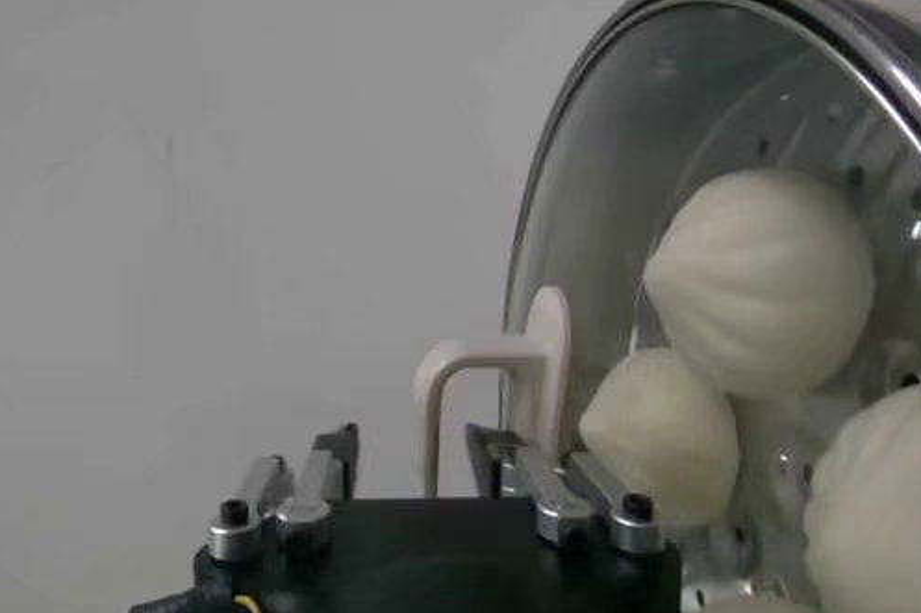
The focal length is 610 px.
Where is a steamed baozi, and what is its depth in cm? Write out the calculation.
Position in the image: (756, 273)
Edges: (688, 203), (845, 360)
Apparent size = sqrt((845 - 688)^2 + (360 - 203)^2) = 222 px
Real size: about 6.8 cm
Distance = focal length * real size / apparent size = 610 * 6.8 / 222 = 18.7 cm
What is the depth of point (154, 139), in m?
0.49
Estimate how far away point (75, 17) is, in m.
0.48
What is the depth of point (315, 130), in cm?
49.4
